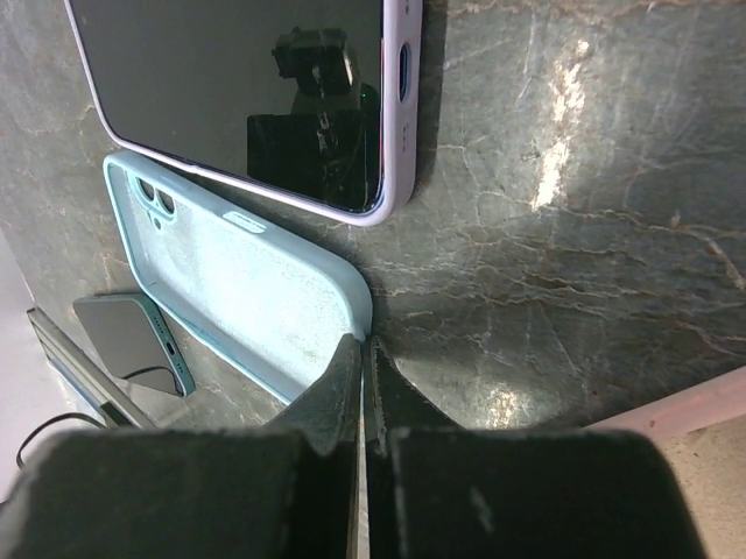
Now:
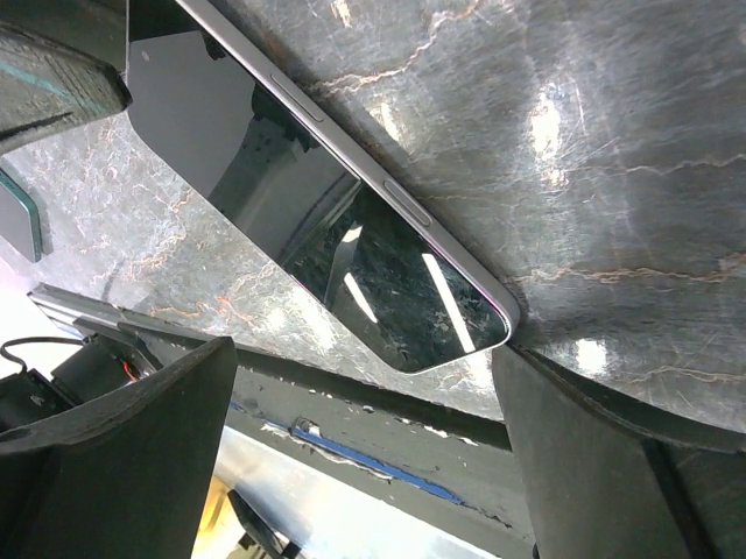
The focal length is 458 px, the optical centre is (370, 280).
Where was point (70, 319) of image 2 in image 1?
[85, 381]
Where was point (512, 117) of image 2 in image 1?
out of view
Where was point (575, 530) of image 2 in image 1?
on the gripper
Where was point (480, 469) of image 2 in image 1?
out of view
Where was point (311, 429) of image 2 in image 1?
out of view
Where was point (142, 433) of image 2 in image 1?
on the gripper
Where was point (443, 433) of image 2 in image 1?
out of view
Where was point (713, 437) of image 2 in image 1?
on the gripper
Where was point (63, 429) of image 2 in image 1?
on the gripper
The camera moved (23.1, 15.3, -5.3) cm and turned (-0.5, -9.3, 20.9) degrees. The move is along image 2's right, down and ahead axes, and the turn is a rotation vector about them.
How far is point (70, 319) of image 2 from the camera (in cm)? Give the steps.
Same point in image 1: (85, 381)
Lens distortion: small
Corrected for the turn = (85, 381) rotated by (0.5, 9.3, -20.9) degrees = (227, 445)
Parallax in x = 227 - 70 = 157 px
Pixels from centre = 227 - 370 = -143 px
Depth = (focal length * move right - pixels from centre * move ahead) / parallax = (458 * 23.1 - (-143) * (-5.3)) / 157 = (10579.8 - 757.9) / 157 = 9821.9 / 157 = 62.6 cm
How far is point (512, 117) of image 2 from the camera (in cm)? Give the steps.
Same point in image 1: out of view, so can't triangulate
Depth: about 9.9 cm
